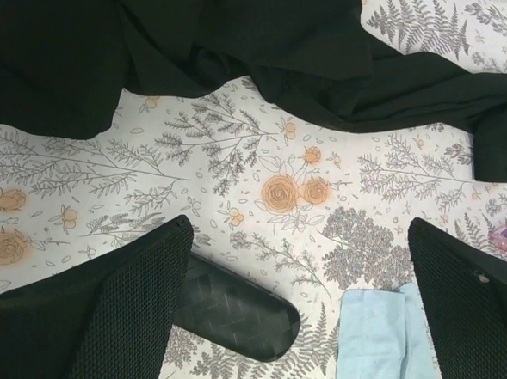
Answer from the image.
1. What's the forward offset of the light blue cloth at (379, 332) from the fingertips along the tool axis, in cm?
5.2
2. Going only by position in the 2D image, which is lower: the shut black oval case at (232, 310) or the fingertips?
the shut black oval case at (232, 310)
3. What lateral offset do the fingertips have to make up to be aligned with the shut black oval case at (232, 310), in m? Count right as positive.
-0.063
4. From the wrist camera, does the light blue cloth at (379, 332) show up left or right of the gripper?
right
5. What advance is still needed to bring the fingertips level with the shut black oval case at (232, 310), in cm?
3.8
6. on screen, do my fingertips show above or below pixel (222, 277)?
above
